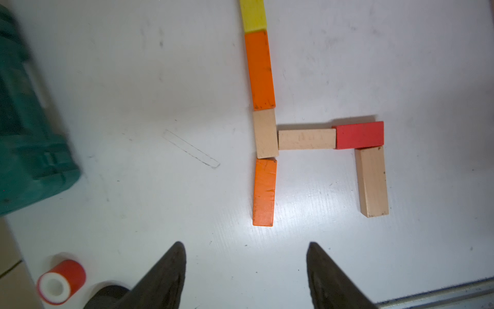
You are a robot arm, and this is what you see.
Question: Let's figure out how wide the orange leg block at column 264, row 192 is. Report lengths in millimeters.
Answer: 28 millimeters

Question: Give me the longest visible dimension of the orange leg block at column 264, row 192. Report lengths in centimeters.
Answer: 8.9 centimeters

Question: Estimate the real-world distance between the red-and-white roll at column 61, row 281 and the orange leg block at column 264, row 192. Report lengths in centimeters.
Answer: 31.5 centimeters

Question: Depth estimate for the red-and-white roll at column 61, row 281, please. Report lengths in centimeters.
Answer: 24.6 centimeters

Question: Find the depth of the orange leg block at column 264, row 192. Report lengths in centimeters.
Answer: 23.5 centimeters

